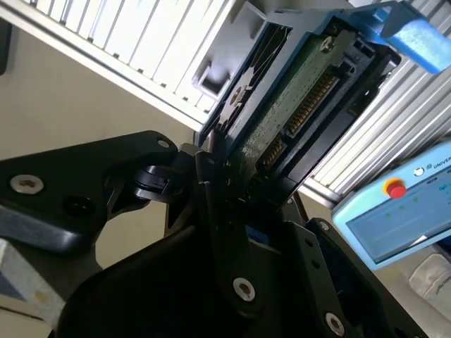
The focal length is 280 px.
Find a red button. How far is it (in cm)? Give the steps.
Pixel: (397, 190)
Edge pixels: (389, 195), (403, 185)
Apparent size = √((403 - 389)² + (195 - 185)²) = 17 px
Real size ≈ 2.9 cm
Depth = focal length · real size / apparent size = 280 · 2.9 / 17 = 47.8 cm
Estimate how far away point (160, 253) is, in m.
0.075
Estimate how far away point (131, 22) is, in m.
0.399
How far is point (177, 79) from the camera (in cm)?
44.0
